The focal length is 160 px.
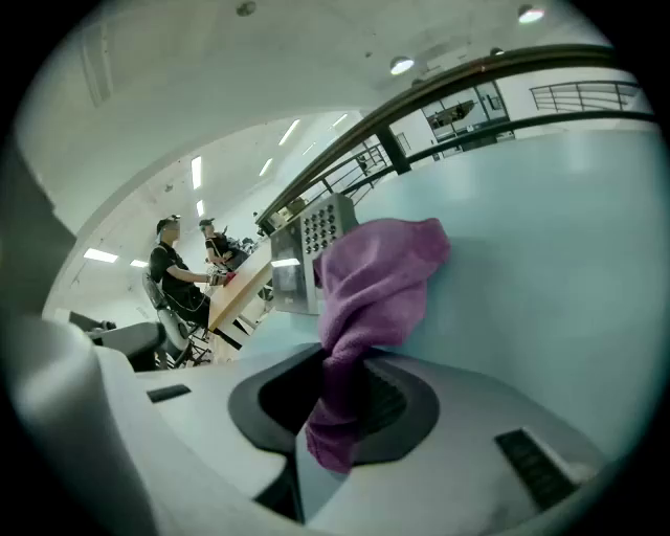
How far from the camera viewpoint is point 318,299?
0.576 ft

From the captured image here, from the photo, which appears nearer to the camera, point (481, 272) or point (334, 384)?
point (334, 384)

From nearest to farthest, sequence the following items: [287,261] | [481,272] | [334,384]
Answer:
[334,384], [481,272], [287,261]

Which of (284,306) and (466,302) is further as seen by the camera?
(284,306)

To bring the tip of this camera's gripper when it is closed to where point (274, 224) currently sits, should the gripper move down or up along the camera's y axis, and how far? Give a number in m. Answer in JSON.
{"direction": "up", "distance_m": 0.505}

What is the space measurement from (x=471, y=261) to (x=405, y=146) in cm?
717.8

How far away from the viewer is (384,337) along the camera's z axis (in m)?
0.09

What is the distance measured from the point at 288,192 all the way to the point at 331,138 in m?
5.01

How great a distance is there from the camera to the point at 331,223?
0.533 feet

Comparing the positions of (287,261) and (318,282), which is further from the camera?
(287,261)

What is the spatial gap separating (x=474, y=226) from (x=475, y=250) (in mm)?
46

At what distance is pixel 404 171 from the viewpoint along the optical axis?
59.2cm

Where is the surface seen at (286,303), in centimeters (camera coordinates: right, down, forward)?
(-7.1, 5.4, 22.1)

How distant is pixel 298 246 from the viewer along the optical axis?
200mm

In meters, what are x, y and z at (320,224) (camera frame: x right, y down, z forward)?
(-0.016, -0.046, 0.172)

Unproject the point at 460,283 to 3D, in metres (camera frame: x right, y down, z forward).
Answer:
(0.117, 0.016, 0.126)

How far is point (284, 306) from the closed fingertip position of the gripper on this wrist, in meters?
0.14

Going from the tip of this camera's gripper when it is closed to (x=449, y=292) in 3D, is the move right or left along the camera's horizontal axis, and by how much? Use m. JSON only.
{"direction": "right", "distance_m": 0.113}

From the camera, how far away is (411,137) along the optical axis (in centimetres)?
482.9

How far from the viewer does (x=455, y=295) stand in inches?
4.75

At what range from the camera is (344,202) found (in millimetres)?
163

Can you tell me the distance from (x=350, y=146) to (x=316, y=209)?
65.3 cm

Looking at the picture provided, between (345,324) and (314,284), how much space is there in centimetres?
8.3

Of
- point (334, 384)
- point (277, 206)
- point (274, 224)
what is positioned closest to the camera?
point (334, 384)

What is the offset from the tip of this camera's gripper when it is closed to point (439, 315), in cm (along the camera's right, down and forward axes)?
(9.6, -1.0, 1.2)

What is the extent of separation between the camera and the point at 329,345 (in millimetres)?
102

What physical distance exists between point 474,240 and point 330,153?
76.9 centimetres
